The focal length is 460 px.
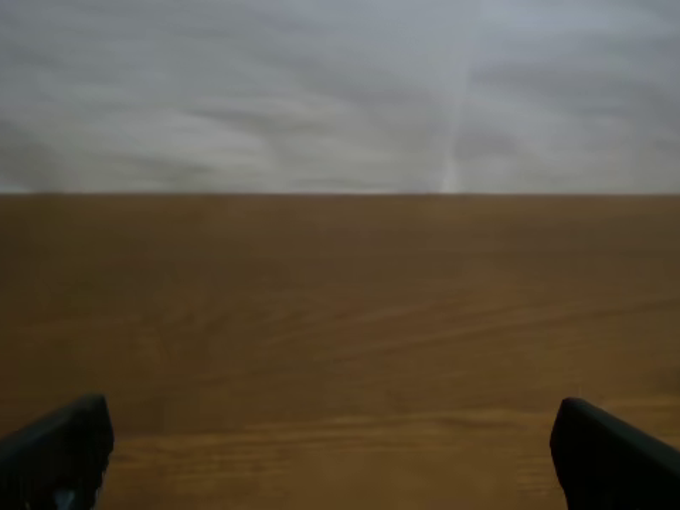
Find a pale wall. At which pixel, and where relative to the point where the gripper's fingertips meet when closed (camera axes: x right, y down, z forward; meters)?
(336, 85), offset (-0.002, -0.249, 0.481)

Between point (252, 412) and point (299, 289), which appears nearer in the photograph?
point (252, 412)

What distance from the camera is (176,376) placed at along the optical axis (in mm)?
331

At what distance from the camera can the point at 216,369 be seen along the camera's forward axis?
13.42 inches

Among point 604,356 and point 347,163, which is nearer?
point 604,356

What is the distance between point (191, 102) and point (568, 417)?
22.35 inches

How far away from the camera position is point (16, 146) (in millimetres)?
553

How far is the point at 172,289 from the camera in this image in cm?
42.3

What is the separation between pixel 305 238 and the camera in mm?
528

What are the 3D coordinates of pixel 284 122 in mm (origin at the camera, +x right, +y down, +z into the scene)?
(-72, -171, 591)

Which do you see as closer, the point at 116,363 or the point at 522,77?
the point at 116,363

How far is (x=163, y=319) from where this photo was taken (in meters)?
0.387

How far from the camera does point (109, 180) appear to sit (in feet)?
1.945

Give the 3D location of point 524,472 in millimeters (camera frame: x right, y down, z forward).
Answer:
(114, 134, 284)

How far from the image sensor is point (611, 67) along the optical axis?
61.5 cm

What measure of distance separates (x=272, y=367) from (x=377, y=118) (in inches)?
15.15

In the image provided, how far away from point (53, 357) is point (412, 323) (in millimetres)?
289

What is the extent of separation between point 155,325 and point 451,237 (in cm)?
34.7
